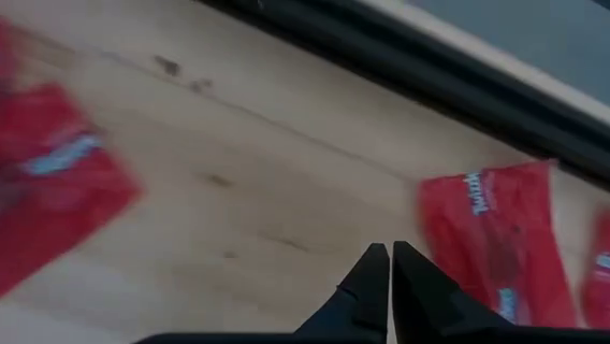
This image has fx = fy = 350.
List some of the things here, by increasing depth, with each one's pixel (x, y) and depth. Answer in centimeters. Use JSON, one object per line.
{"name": "red candy packet", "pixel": [59, 184], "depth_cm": 12.3}
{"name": "red candy packet", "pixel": [490, 230], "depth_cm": 15.0}

